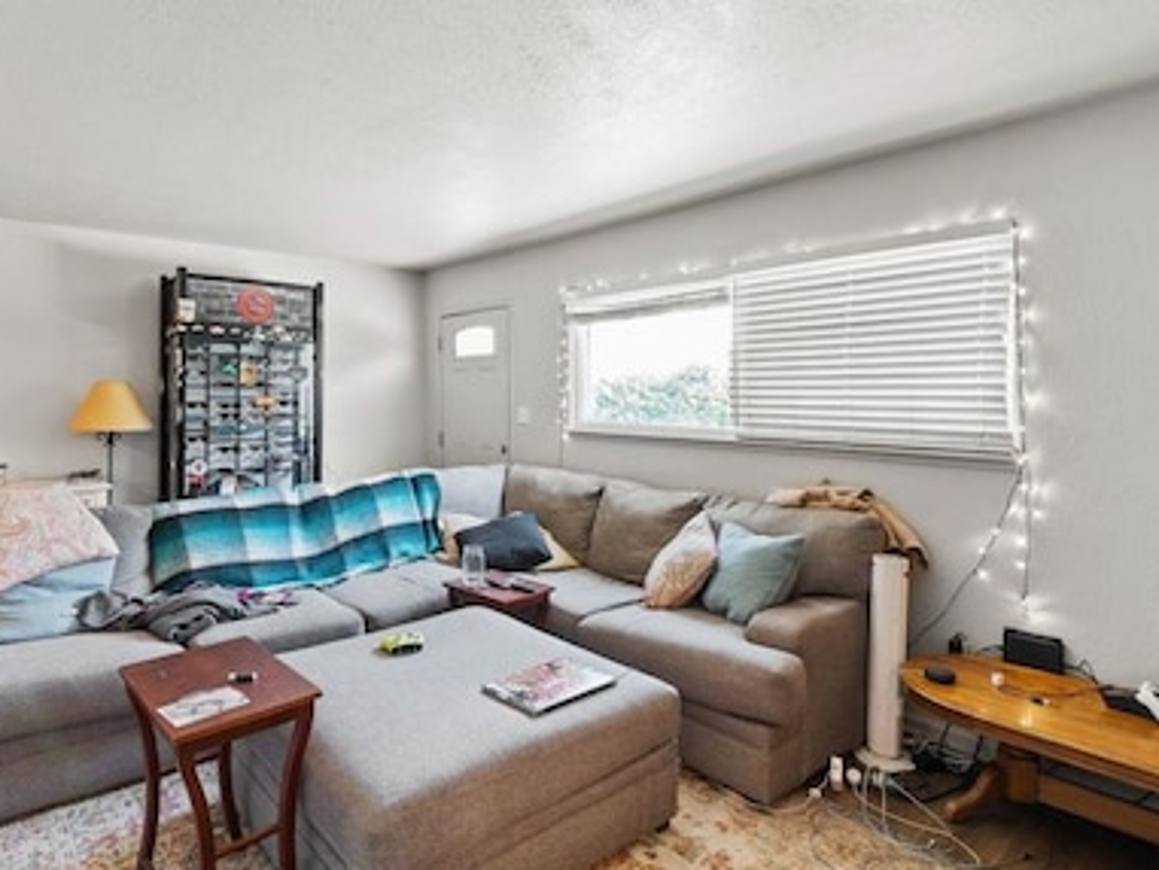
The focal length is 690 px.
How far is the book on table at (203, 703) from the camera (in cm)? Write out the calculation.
Endpoints: (163, 718), (241, 692)
Physical size ~ 20.5 cm
Apparent size = sqrt((241 - 163)**2 + (718 - 692)**2) = 82 px
Distance = focal length * physical size / apparent size = 690 * 20.5 / 82 = 172.5 cm
